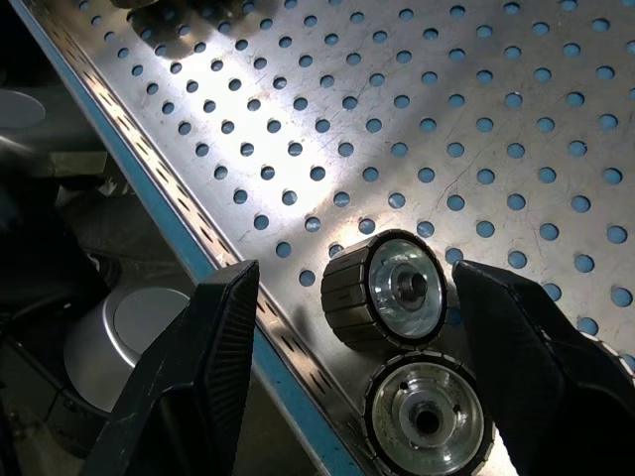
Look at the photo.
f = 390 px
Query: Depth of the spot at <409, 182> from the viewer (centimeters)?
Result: 15.7 cm.
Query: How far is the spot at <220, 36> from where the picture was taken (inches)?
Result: 7.5 in.
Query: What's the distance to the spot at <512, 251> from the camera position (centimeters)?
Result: 14.3 cm.
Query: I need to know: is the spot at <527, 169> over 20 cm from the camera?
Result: No.
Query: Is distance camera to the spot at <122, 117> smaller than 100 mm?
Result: No.
